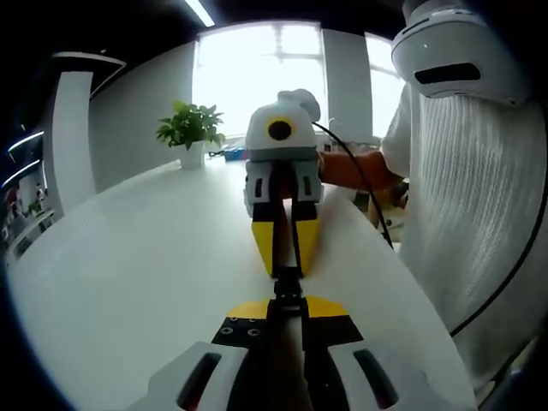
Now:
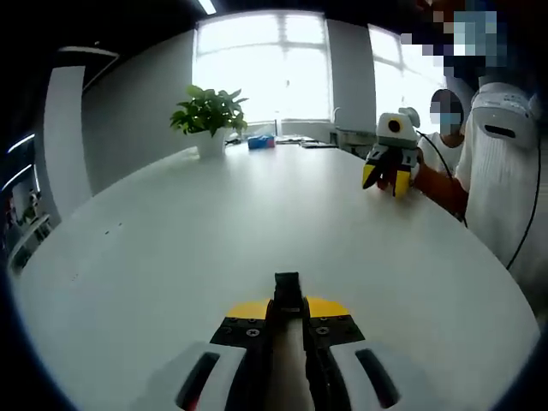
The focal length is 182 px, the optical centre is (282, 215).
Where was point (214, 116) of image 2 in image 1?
[191, 131]
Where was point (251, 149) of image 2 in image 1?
[227, 161]
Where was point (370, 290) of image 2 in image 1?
[178, 281]
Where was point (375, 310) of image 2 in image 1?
[168, 295]
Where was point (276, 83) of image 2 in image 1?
[273, 94]
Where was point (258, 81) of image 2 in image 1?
[254, 93]
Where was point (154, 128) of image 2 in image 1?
[156, 135]
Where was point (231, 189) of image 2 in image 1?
[173, 198]
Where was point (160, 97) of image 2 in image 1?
[162, 106]
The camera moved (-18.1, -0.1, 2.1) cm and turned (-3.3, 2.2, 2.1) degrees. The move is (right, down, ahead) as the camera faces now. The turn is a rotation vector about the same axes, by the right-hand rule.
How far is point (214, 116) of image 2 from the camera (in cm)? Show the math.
Match in image 1: (191, 131)
Lens distortion: too large to triangulate
Depth ≈ 64.9 cm
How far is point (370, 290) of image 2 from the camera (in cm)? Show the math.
Match in image 1: (178, 281)
Lens distortion: too large to triangulate
Depth ≈ 13.0 cm
